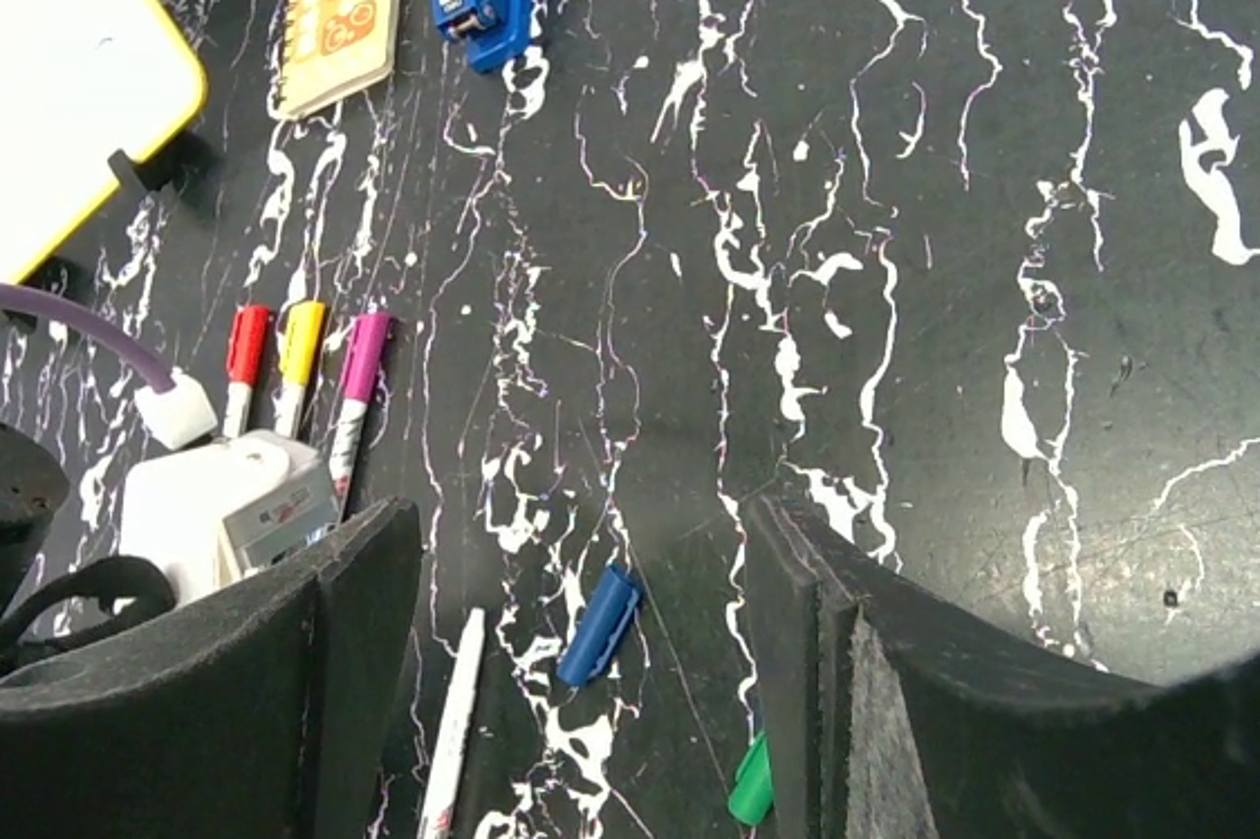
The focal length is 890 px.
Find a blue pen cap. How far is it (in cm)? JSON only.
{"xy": [615, 602], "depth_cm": 29.6}
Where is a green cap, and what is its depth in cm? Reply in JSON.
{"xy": [749, 799], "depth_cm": 25.6}
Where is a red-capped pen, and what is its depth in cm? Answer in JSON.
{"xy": [256, 317], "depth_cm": 44.6}
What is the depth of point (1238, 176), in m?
0.236
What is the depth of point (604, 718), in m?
0.298
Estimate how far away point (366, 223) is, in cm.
43.0
